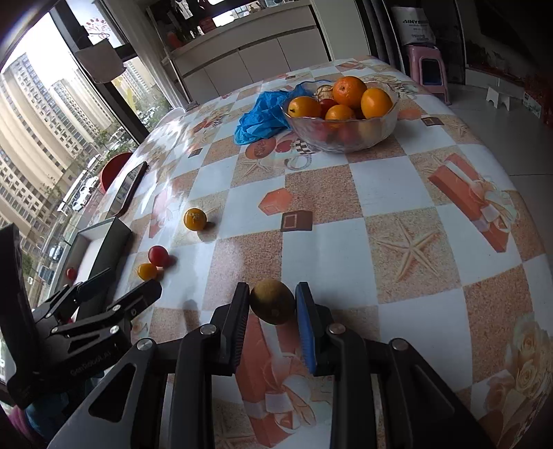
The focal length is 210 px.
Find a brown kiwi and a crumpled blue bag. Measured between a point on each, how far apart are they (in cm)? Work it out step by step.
Brown kiwi: pixel (272, 301), depth ≈ 11.2 cm
Crumpled blue bag: pixel (261, 117), depth ≈ 24.9 cm
Gap in the image plane ≈ 19.2 cm
Depth gap = 24.9 - 11.2 = 13.7 cm
Distance = sqrt(gap in the image plane^2 + depth gap^2) = sqrt(19.2^2 + 13.7^2) = 23.6 cm
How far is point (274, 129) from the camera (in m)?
0.257
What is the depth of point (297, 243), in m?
0.159
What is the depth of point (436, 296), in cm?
10.0
